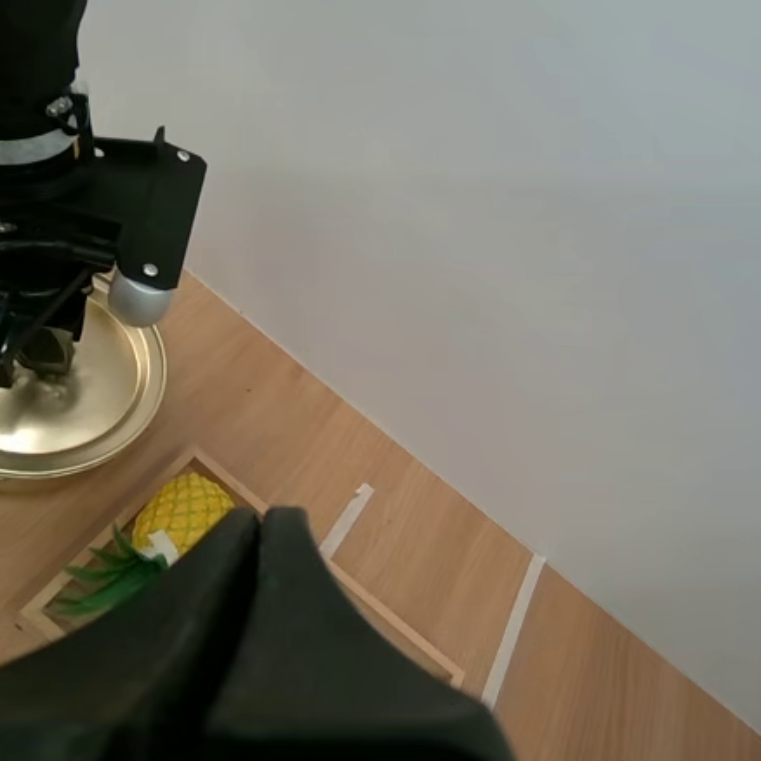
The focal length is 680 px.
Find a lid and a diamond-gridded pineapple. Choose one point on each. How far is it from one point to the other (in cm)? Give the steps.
Lid: pixel (52, 426), depth ≈ 41.3 cm
Diamond-gridded pineapple: pixel (191, 501), depth ≈ 42.7 cm
Difference in the image plane ≈ 9.6 cm
Depth difference = 42.7 - 41.3 = 1.4 cm
Straight-line distance = sqrt(difference in the image plane^2 + depth difference^2) = sqrt(9.6^2 + 1.4^2) = 9.7 cm
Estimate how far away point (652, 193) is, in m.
0.384
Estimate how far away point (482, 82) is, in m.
0.397
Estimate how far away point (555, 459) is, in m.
0.529
